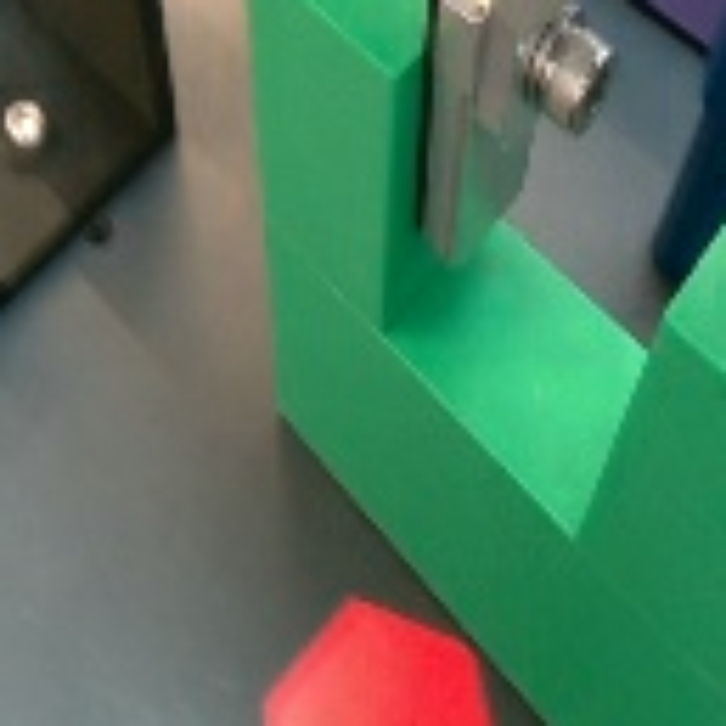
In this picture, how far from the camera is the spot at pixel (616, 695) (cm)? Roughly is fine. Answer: Maybe 16cm.
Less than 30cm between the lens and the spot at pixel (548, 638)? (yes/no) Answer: yes
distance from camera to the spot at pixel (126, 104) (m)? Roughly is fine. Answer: Roughly 0.23m from the viewpoint.
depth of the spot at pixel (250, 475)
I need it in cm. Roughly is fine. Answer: 20cm.
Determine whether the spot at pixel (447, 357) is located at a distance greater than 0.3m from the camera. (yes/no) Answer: no
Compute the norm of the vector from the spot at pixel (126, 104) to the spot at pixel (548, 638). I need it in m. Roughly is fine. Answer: Close to 0.15m.
